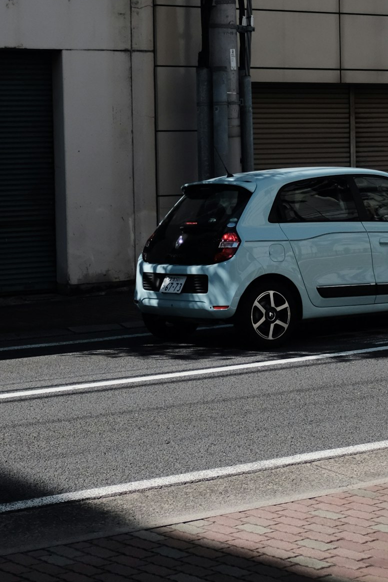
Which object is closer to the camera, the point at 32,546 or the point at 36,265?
the point at 32,546

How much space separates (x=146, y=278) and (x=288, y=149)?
8.08 meters

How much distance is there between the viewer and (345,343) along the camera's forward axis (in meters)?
11.3

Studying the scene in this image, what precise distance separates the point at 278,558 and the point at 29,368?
231 inches

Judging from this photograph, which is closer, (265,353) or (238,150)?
(265,353)

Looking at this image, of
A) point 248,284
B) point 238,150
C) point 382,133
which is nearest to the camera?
point 248,284

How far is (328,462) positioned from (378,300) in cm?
507

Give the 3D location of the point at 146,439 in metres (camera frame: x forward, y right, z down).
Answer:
(7.38, -0.30, 0.94)

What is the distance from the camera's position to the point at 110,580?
4.64m

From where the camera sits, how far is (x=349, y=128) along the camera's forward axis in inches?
767

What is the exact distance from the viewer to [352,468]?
21.5 feet

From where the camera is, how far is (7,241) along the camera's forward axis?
1670 centimetres

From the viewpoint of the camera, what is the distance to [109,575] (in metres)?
4.71

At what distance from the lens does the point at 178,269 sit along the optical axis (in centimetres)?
1096

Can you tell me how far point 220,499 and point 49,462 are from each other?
1.29 m

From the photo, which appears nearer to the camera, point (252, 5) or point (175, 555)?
point (175, 555)

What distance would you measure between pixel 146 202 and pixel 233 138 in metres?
1.81

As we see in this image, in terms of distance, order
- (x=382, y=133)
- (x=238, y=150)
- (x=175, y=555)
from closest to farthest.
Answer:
(x=175, y=555) < (x=238, y=150) < (x=382, y=133)

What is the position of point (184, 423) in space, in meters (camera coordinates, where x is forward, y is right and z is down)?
(7.81, -0.06, 0.89)

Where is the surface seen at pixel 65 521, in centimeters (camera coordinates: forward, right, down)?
(568, -62, 112)

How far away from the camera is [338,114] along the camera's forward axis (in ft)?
63.5

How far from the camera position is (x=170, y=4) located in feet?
56.5

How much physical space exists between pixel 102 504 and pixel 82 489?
328 millimetres
